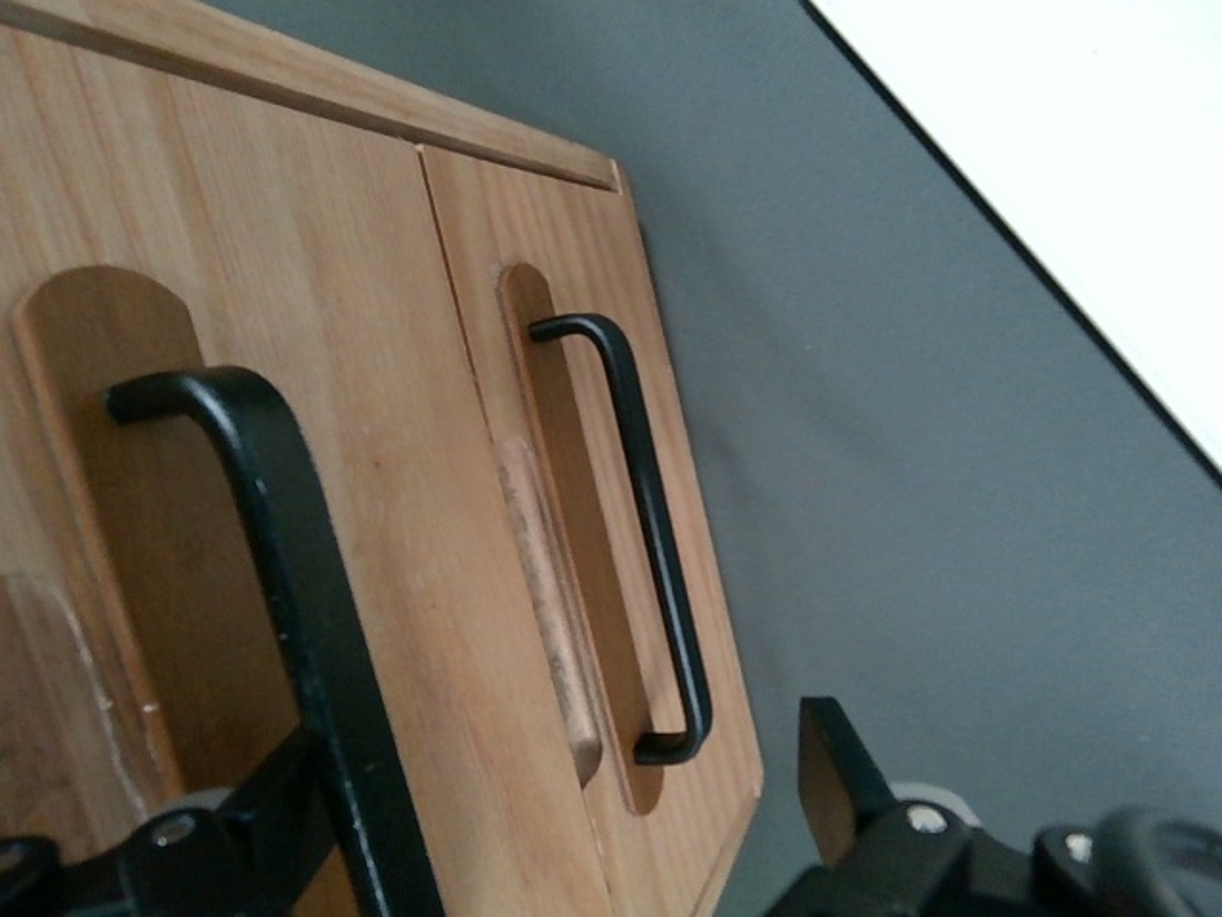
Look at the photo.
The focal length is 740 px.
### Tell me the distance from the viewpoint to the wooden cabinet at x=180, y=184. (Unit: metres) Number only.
0.149

